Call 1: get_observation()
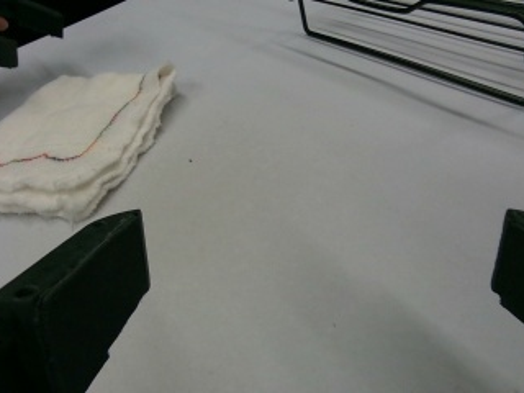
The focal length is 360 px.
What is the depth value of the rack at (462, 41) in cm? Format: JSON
{"result_cm": 25}
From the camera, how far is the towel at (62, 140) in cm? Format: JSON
{"result_cm": 26}
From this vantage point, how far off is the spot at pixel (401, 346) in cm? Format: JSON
{"result_cm": 13}
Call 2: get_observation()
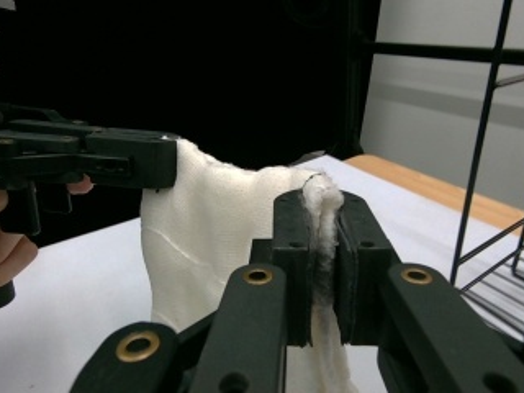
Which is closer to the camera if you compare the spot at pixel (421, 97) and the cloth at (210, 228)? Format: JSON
{"result": "cloth at (210, 228)"}
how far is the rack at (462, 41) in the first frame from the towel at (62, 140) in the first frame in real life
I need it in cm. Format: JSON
{"result_cm": 30}
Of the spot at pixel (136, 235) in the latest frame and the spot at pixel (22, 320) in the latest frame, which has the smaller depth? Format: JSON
{"result": "spot at pixel (22, 320) in the latest frame"}
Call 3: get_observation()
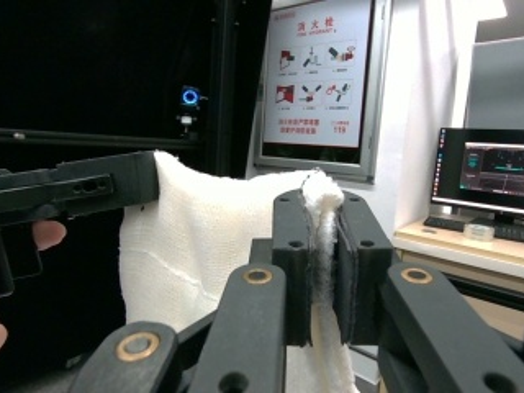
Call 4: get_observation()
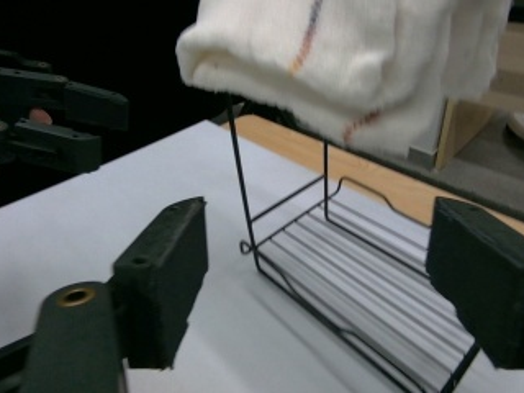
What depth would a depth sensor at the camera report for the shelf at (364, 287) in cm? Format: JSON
{"result_cm": 33}
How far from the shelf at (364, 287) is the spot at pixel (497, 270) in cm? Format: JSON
{"result_cm": 28}
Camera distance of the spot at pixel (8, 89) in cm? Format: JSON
{"result_cm": 24}
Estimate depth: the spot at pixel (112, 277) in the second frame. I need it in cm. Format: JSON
{"result_cm": 38}
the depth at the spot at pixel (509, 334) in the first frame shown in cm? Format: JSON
{"result_cm": 12}
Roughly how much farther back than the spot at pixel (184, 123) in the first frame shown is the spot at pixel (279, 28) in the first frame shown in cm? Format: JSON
{"result_cm": 7}
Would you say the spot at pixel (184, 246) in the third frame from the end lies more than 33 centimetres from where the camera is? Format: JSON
{"result": false}
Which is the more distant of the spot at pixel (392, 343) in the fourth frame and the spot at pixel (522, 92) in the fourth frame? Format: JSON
{"result": "spot at pixel (522, 92) in the fourth frame"}
